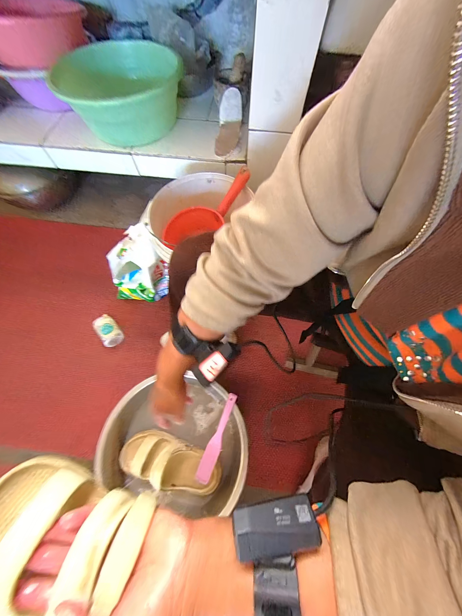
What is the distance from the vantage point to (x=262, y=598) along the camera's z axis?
0.544 ft

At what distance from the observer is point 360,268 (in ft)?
0.76

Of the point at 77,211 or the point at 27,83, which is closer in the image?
the point at 27,83

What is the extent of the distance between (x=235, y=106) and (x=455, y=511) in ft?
3.12

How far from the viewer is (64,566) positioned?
0.19 m

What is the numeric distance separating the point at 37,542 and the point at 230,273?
1.078 feet

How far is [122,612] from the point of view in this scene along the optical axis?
16.9 centimetres

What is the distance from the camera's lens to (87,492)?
0.26 meters

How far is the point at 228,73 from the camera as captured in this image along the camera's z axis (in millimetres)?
671

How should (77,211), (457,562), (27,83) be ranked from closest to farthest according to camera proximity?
(457,562) → (27,83) → (77,211)

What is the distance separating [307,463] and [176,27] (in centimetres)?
133.7

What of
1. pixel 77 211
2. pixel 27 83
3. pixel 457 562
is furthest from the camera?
pixel 77 211

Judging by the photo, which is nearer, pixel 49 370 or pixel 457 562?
pixel 457 562

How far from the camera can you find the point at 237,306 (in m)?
0.26

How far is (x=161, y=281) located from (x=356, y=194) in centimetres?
69.5

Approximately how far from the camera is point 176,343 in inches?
11.56

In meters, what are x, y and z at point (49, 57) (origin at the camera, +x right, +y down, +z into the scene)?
(-0.601, -0.832, 0.703)

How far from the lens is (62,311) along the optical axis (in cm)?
86.1

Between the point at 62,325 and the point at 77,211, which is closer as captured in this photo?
the point at 62,325

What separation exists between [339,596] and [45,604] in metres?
0.26

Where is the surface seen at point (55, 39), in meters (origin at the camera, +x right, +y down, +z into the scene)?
(-0.550, -0.842, 0.664)

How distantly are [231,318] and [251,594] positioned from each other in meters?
0.25

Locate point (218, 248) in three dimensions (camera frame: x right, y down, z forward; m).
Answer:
(-0.015, -0.068, 0.242)
